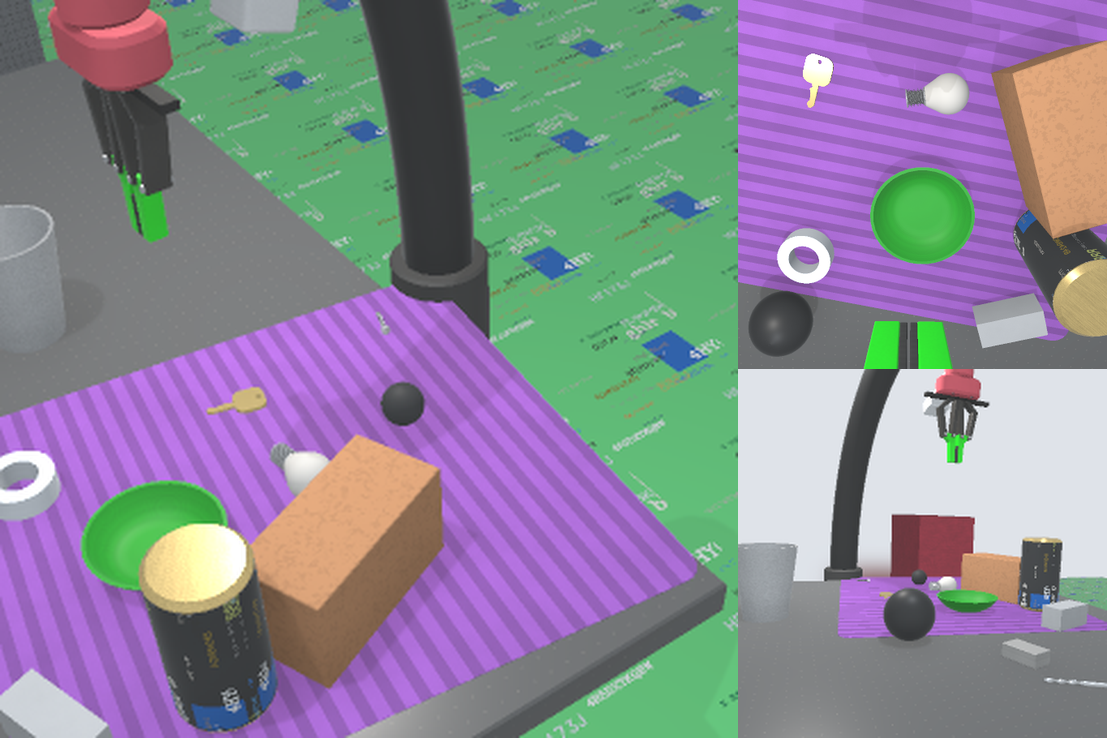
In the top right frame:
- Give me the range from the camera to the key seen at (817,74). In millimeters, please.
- 327mm
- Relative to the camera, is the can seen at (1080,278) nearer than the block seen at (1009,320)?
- Yes
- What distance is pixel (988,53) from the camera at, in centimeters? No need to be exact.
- 33cm
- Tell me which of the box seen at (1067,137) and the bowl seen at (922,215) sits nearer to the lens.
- The box
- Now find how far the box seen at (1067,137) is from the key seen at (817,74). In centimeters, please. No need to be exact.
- 22cm
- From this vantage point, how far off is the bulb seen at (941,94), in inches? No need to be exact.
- 12in
